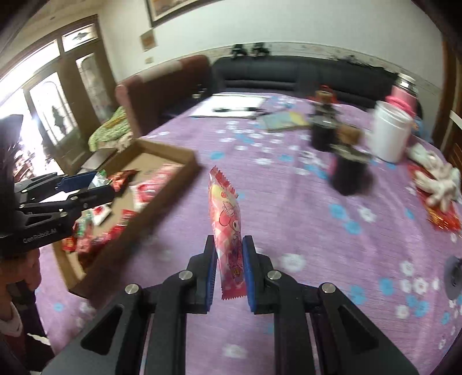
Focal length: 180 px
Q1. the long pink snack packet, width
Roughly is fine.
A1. 18 mm.

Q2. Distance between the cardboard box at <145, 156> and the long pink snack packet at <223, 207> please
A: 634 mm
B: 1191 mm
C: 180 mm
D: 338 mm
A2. D: 338 mm

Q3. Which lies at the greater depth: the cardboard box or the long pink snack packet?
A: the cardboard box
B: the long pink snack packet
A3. A: the cardboard box

